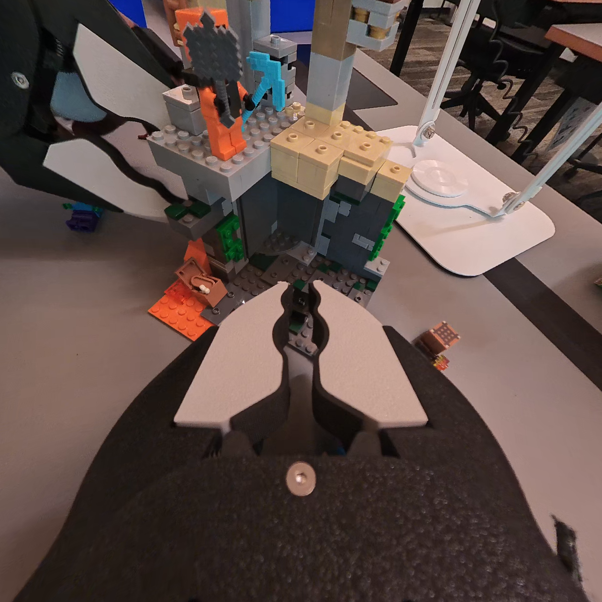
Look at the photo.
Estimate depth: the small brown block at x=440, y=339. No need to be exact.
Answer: 170mm
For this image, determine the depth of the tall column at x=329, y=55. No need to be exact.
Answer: 113mm
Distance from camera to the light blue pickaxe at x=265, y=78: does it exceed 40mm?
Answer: yep
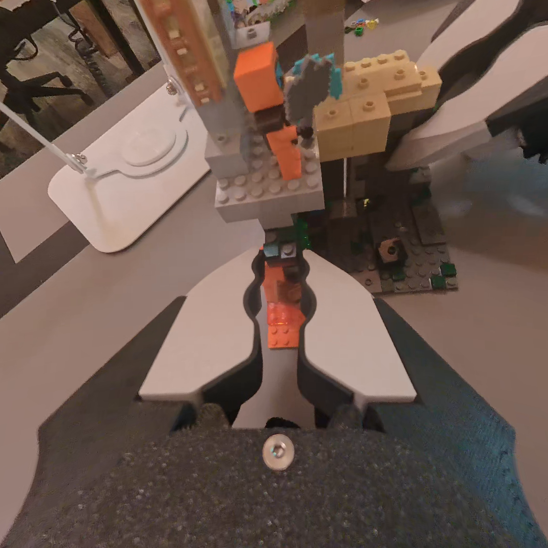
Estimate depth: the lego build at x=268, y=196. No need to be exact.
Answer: 110mm
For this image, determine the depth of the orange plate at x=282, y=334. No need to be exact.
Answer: 180mm
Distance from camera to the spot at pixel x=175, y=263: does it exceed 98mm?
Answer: yep
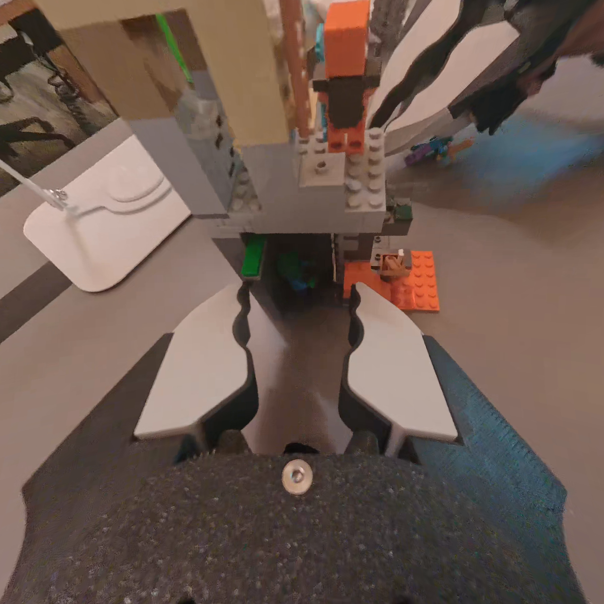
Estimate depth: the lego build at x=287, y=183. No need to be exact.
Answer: 89mm
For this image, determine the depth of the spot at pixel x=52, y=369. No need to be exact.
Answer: 197mm
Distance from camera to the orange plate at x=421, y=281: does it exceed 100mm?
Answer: yep
